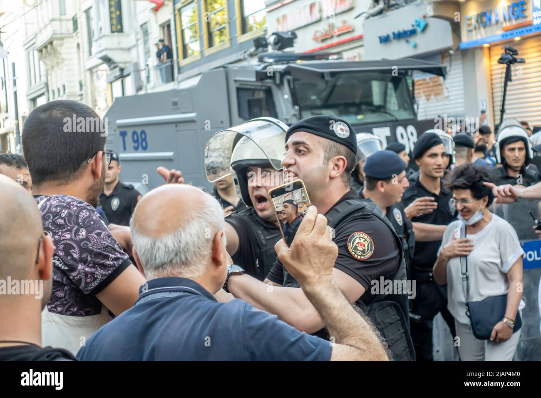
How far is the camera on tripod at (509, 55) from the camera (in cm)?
822.7
